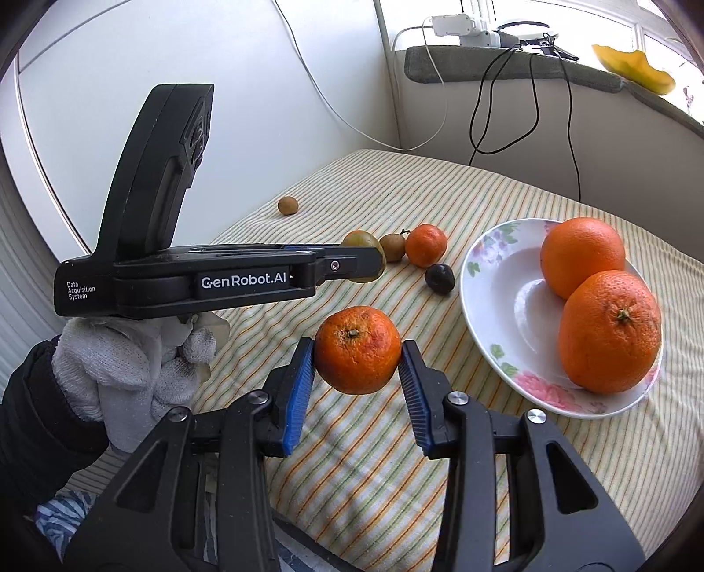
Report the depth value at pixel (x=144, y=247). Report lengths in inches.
Depth: 3.4 inches.
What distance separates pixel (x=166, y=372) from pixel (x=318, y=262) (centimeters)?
Estimated: 10.3 centimeters.
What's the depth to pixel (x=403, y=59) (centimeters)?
That's 41.3 centimeters.
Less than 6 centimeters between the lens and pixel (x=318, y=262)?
No
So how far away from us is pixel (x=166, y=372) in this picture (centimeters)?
Somewhere near 11.3 centimeters.
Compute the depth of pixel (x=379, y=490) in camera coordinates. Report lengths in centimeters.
Looks like 11.4 centimeters.
